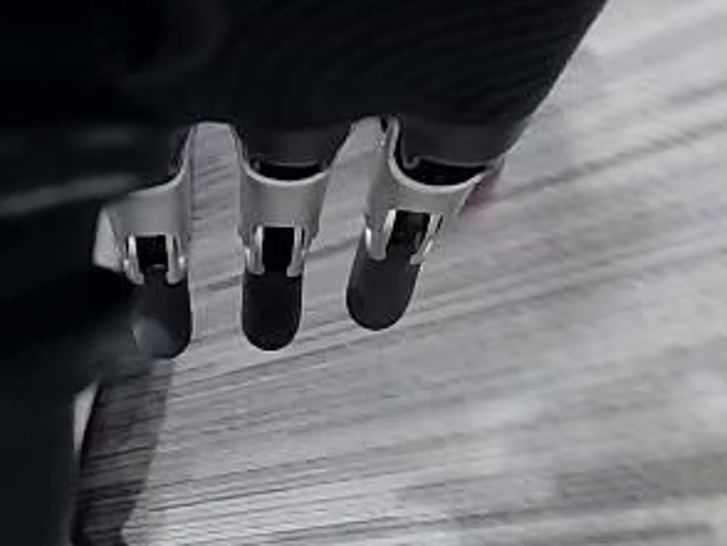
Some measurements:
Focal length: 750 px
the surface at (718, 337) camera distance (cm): 57.0
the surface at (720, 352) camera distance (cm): 56.6
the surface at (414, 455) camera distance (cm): 61.3
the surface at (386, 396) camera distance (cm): 64.2
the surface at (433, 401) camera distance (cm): 62.5
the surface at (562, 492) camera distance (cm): 56.3
